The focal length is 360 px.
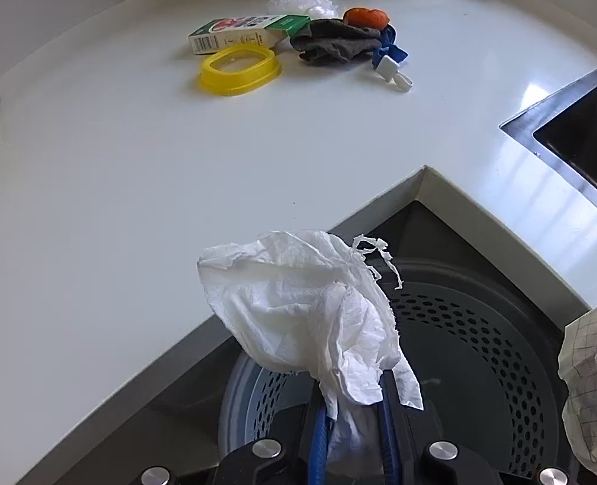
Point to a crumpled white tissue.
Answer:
[296, 319]

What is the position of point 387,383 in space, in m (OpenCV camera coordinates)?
(0.026, 0.043, 0.101)

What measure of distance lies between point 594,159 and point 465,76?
381mm

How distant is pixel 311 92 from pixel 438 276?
0.609 feet

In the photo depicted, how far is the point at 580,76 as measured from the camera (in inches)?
13.65

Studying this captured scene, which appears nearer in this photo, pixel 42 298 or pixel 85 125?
pixel 42 298

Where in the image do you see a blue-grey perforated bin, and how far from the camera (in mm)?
(483, 367), 302 mm

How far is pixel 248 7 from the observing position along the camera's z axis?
17.56 inches

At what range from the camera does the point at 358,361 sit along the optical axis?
10.7 centimetres

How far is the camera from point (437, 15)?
42.0 centimetres

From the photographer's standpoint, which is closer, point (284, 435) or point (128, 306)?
point (284, 435)

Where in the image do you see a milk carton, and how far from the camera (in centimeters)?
[242, 30], 31.5 centimeters

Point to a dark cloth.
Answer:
(333, 42)

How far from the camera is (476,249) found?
0.257 meters

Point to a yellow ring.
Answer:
[239,72]

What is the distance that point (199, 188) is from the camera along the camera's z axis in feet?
0.773

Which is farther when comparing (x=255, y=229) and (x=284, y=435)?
(x=255, y=229)

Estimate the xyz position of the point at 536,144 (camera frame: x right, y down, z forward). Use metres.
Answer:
(0.197, -0.091, 0.253)

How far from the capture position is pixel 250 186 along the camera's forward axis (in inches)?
9.14

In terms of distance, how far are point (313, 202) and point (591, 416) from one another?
189mm

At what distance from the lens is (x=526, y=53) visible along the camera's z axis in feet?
1.203

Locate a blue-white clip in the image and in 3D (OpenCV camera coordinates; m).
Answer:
(390, 60), at (0.074, -0.163, 0.284)

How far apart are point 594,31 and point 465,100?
494 mm
